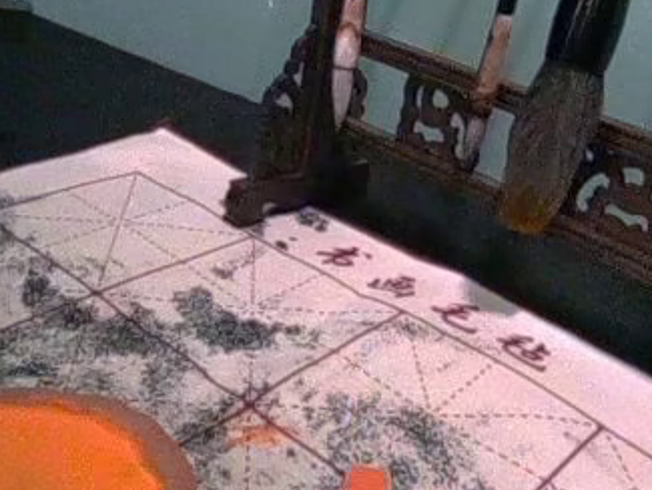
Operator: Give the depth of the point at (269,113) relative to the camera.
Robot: 0.413 metres
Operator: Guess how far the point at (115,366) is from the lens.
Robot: 0.308 metres
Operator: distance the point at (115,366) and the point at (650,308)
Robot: 0.263 metres
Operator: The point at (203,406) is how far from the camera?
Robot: 0.293 metres
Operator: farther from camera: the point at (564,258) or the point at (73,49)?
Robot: The point at (73,49)
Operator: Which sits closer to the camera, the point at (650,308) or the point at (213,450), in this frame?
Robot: The point at (213,450)
